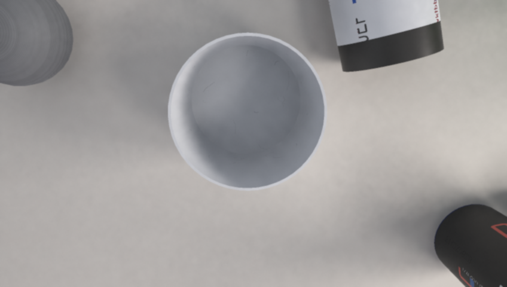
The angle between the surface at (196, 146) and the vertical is 3°.
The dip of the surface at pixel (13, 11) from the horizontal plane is 37°.
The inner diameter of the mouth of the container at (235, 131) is 0.076 metres.
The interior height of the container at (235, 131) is 0.058 metres.
